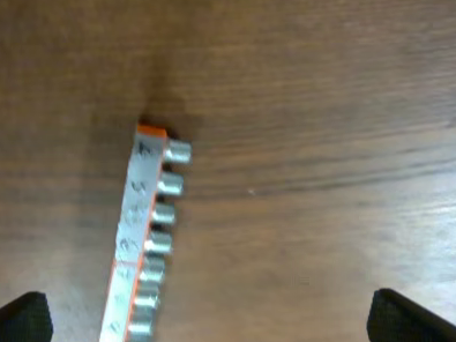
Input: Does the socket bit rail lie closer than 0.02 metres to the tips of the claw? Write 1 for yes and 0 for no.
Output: 0
